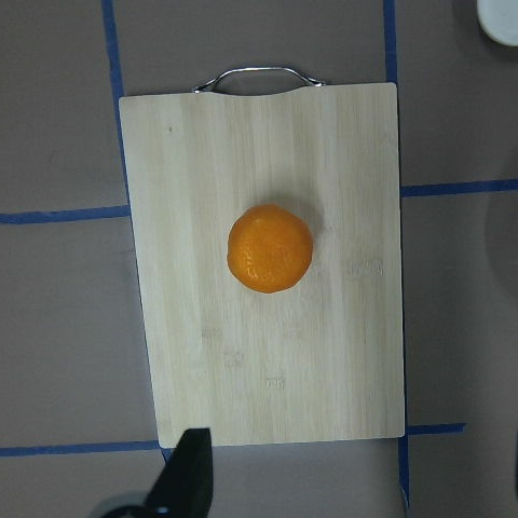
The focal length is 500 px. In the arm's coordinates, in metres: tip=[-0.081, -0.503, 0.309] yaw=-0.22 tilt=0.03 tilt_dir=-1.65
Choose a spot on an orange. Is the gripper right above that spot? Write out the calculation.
Orange: pixel (270, 247)
Spot straight below the gripper: (335, 274)
Offset right in the picture ≈ -0.052 m
Offset up in the picture ≈ 0.036 m
Picture right, in the arm's axes = (cos(yaw), sin(yaw)) = (cos(-0.22), sin(-0.22)) = (0.976, -0.218)
Picture up, in the arm's axes = (-sin(yaw), cos(yaw)) = (0.218, 0.976)
Move = offset right · picture right + offset up · picture up = -0.052 · (0.976, -0.218) + 0.036 · (0.218, 0.976) = (-0.043, 0.046) m
New position = tip + move = (-0.081, -0.503) + (-0.043, 0.046) = (-0.124, -0.457) m
Distance to move = √((-0.043)² + 0.046²) = 0.063 m
Lined up (within 0.02 m)? 0.063 ≥ 0.02, so no
